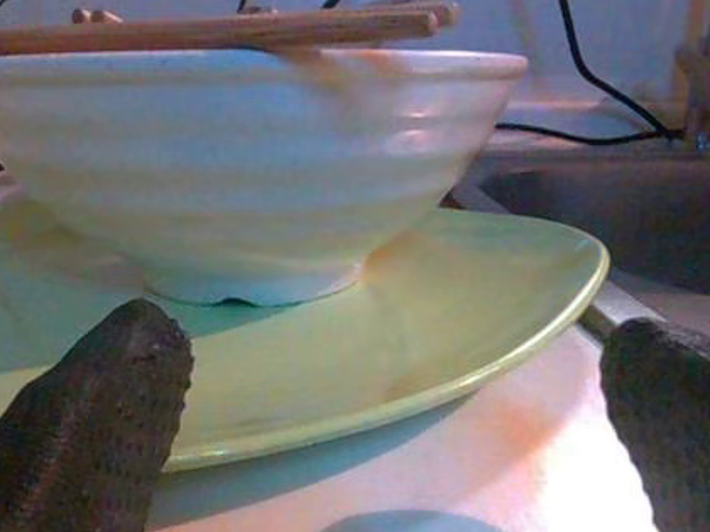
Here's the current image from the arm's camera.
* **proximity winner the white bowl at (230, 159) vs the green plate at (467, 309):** The white bowl.
